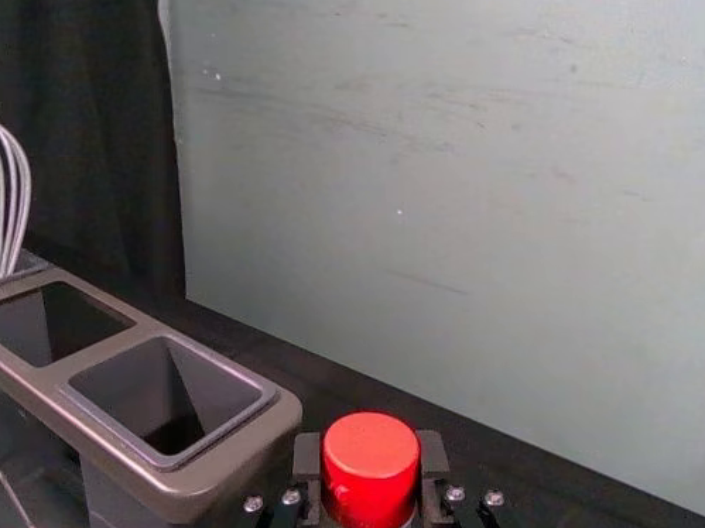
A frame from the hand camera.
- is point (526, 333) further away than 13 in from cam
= Yes
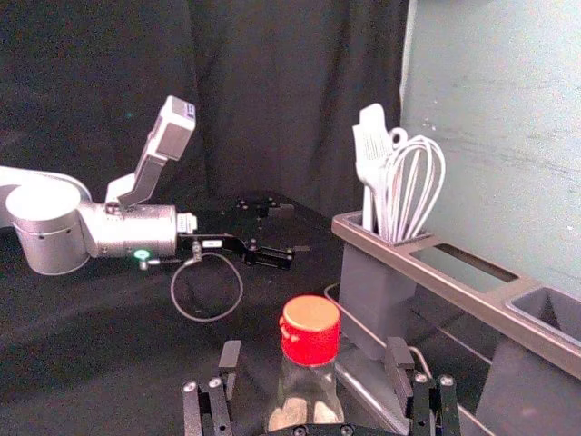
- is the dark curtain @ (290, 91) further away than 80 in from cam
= No
